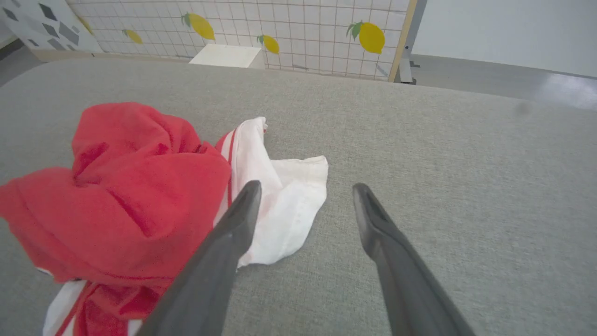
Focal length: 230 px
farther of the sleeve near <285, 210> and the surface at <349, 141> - The surface at <349, 141>.
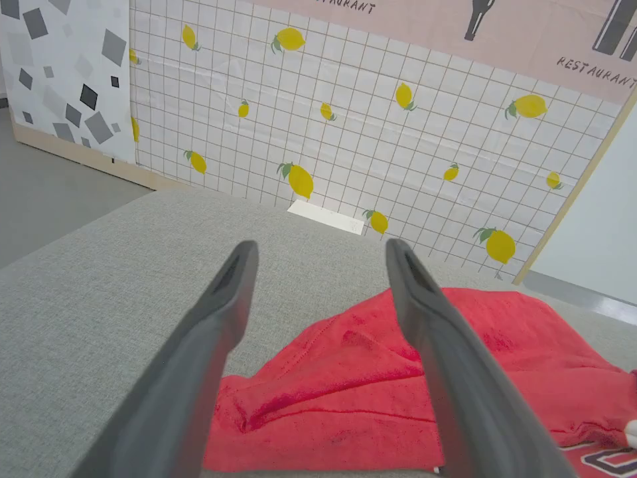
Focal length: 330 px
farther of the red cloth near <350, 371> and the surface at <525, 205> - The surface at <525, 205>.
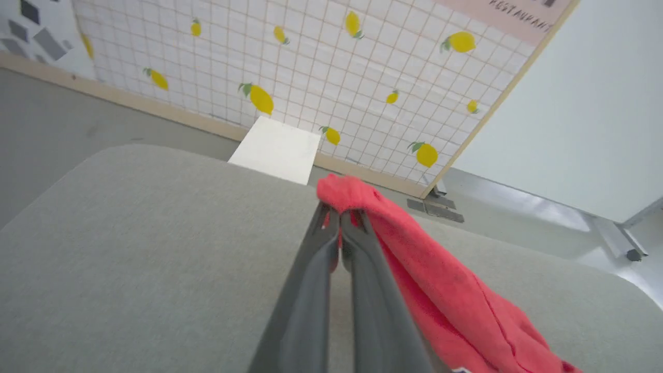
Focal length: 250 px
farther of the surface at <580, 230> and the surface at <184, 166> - The surface at <580, 230>.
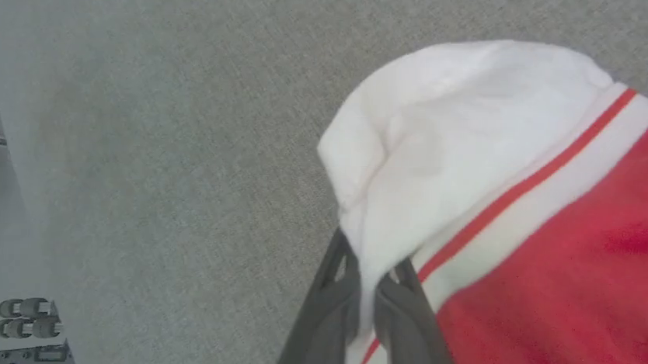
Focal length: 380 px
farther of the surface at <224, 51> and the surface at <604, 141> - The surface at <224, 51>.
